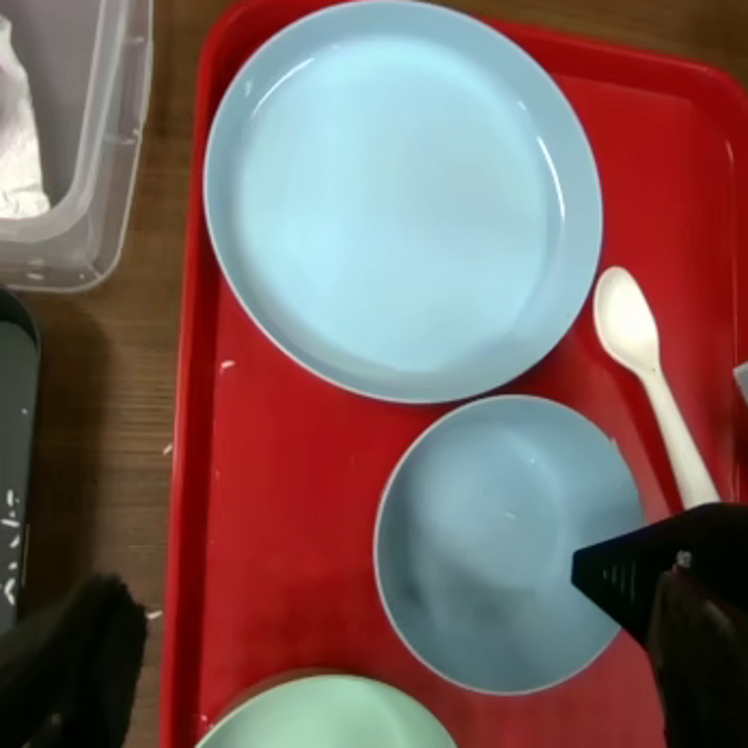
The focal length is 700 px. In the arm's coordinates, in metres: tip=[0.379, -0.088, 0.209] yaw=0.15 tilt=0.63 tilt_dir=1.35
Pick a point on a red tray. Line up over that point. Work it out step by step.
Red tray: pixel (289, 447)
Spot straight below the gripper: (267, 496)
Gap right in the picture ≈ 0.009 m
Gap up in the picture ≈ 0.021 m
Picture right, in the arm's axes = (cos(yaw), sin(yaw)) = (cos(0.15), sin(0.15)) = (0.989, 0.149)
Picture up, in the arm's axes = (-sin(yaw), cos(yaw)) = (-0.149, 0.989)
Move = gap right * picture right + gap up * picture up = 0.009 * (0.989, 0.149) + 0.021 * (-0.149, 0.989) = (0.006, 0.022) m
Target = tip + move = (0.379, -0.088) + (0.006, 0.022) = (0.385, -0.066) m
Length of the move = sqrt(0.006^2 + 0.022^2) = 0.023 m
Lined up before moving (within 0.02 m)? 0.023 >= 0.02, so no
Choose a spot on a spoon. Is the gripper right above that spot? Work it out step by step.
Spoon: pixel (624, 320)
Spot straight below the gripper: (267, 496)
Gap right in the picture ≈ 0.170 m
Gap up in the picture ≈ 0.086 m
Picture right, in the arm's axes = (cos(yaw), sin(yaw)) = (cos(0.15), sin(0.15)) = (0.989, 0.149)
Picture up, in the arm's axes = (-sin(yaw), cos(yaw)) = (-0.149, 0.989)
Move = gap right * picture right + gap up * picture up = 0.170 * (0.989, 0.149) + 0.086 * (-0.149, 0.989) = (0.155, 0.110) m
Target = tip + move = (0.379, -0.088) + (0.155, 0.110) = (0.534, 0.022) m
Length of the move = sqrt(0.155^2 + 0.110^2) = 0.190 m
Lined up (within 0.02 m)? 0.190 >= 0.02, so no
